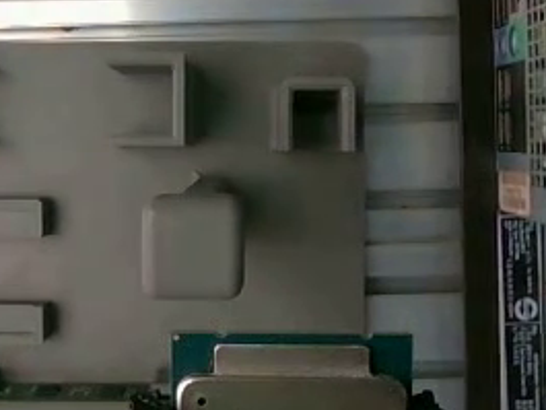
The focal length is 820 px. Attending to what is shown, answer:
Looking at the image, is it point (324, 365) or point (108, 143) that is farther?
point (108, 143)

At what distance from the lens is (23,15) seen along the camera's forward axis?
36.8cm

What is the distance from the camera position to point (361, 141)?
37.2 cm

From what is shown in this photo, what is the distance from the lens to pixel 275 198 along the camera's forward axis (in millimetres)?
372

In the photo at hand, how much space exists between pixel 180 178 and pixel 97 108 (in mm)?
49

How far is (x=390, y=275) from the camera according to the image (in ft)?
1.253

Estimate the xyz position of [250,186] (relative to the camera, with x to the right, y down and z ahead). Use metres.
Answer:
(-0.011, -0.009, 0.371)

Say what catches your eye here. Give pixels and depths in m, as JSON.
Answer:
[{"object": "grey fixture plate", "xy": [120, 242], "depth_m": 0.371}]

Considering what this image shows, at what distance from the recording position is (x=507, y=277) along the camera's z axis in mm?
365

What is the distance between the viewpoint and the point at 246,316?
0.376 m

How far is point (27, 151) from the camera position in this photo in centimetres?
36.6

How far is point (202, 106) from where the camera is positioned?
1.205ft

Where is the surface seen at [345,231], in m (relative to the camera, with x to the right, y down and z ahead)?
(0.032, 0.012, 0.374)

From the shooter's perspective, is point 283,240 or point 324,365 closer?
point 324,365

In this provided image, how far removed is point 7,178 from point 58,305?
0.063 m

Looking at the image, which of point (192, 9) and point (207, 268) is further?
point (192, 9)

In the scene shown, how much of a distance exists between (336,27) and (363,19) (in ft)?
0.042

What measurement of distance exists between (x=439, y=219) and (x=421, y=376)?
7.3cm
